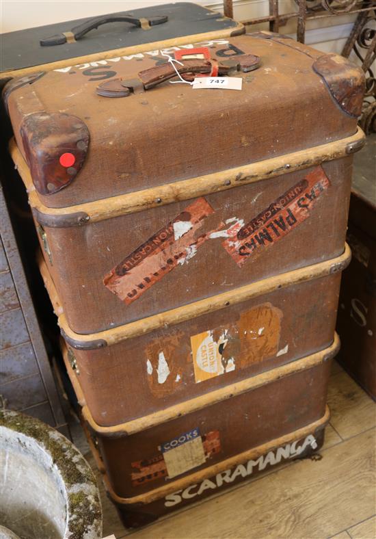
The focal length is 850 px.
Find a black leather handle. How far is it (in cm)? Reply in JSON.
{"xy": [96, 23], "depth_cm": 160.2}
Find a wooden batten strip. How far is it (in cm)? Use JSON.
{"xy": [184, 185], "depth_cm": 129.7}
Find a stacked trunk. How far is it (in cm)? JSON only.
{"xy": [193, 258], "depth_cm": 138.4}
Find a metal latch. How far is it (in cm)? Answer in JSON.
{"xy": [45, 242], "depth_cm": 144.0}
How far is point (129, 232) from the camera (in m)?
1.313
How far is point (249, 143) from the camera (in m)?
1.312
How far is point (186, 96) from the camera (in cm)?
130.6
